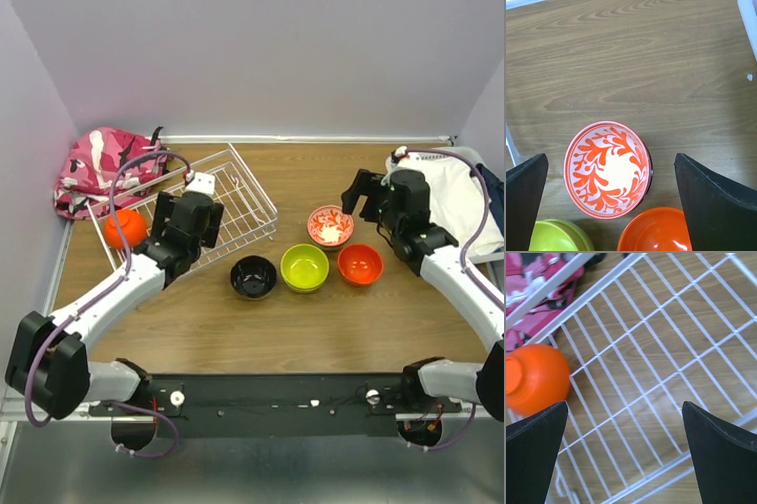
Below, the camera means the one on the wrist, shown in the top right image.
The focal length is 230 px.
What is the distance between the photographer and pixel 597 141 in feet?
1.023

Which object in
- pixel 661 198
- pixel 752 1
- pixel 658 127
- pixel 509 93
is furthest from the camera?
pixel 509 93

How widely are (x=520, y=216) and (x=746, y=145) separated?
0.292 meters

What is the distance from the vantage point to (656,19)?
40.0 cm

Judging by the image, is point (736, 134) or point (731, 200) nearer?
point (731, 200)

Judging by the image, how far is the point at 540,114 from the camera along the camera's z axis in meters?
0.401

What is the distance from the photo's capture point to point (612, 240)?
1.048 feet

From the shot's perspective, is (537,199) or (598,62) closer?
(537,199)

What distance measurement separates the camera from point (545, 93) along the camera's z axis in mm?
410

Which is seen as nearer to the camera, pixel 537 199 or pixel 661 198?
pixel 537 199

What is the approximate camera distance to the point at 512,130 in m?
0.405

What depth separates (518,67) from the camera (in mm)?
442

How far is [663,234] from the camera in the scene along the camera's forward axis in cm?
28.5

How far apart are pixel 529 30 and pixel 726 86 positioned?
386 mm

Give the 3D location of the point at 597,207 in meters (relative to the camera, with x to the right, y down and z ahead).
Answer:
(-0.042, 0.099, 0.281)

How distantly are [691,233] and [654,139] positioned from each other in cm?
23.0

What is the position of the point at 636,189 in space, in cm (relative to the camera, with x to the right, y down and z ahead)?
(0.6, 7.9, 28.9)

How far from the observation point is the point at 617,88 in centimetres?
38.1

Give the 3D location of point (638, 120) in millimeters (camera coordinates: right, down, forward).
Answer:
(11, -7, 358)

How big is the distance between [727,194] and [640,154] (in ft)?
0.685

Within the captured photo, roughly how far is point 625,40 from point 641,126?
0.513 feet

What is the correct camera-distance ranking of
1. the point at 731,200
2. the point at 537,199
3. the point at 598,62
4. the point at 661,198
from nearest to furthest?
the point at 731,200 → the point at 537,199 → the point at 661,198 → the point at 598,62

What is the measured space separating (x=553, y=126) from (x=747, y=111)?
297 millimetres
